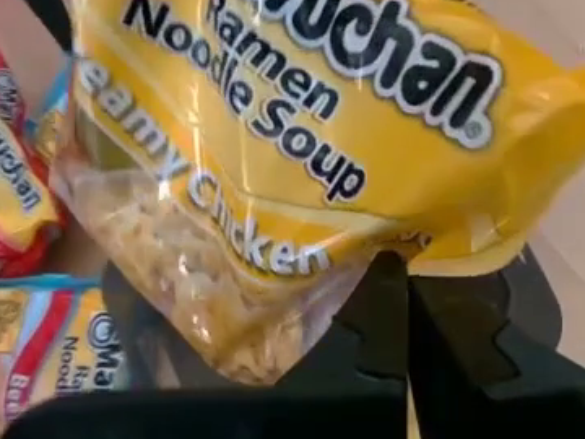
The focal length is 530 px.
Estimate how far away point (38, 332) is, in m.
0.308
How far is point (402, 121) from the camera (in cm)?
9.5
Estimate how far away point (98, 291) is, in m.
0.315
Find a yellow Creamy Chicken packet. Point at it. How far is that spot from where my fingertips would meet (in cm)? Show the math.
Where the fingertips would meet: at (417, 284), depth ≈ 10.9 cm
Yellow Creamy Chicken packet: at (319, 121), depth ≈ 10.2 cm
Ahead = object depth − fingertip depth = 10.2 − 10.9 = -0.7 cm
Right of the fingertips ≈ -2.0 cm
Down from the fingertips ≈ -3.3 cm
Total distance = √(ahead² + right² + down²) = √((-0.7)² + (-2.0)² + (-3.3)²) = 3.9 cm
